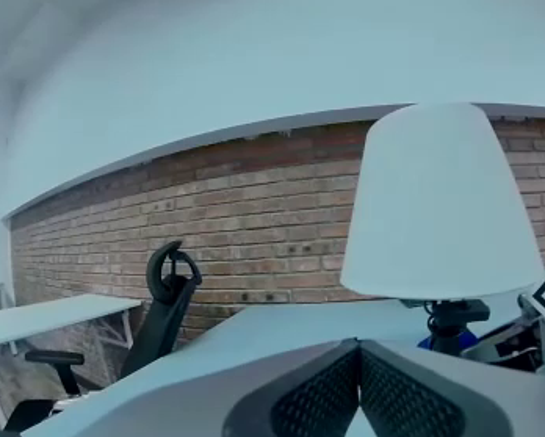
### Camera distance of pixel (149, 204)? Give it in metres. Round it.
1.23

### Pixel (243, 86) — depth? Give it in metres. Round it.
0.90

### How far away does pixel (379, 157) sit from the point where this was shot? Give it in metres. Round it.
0.21

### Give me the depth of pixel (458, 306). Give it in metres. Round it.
0.19

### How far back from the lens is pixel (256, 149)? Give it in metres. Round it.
1.01

